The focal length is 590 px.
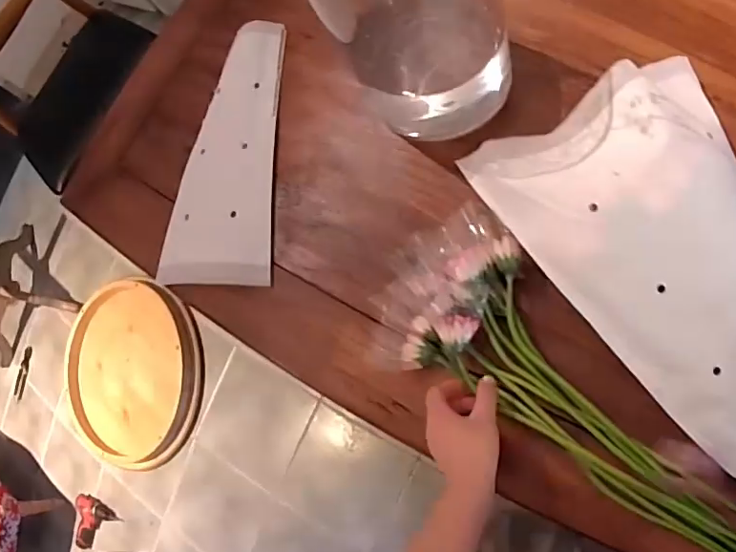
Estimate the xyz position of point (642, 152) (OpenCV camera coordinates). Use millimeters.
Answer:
(264, -124, 523)

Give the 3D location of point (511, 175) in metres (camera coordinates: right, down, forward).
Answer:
(0.149, -0.107, 0.600)

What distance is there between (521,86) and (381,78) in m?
0.175

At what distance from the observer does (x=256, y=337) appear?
742mm

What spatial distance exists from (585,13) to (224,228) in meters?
0.549

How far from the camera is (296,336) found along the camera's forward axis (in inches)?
28.35

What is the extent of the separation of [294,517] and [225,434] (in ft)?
0.984

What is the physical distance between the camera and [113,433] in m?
1.767

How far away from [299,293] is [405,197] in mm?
176

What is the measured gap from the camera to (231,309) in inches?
30.00

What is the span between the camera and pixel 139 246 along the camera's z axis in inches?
32.75

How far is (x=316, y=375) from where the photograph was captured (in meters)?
0.701

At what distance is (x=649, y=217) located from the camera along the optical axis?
20.40 inches

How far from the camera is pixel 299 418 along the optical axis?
4.970 feet

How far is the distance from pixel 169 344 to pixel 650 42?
1.471 m

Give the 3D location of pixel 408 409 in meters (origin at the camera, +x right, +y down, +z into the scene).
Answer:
(0.042, 0.147, 0.641)

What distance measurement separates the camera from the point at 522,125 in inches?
26.89
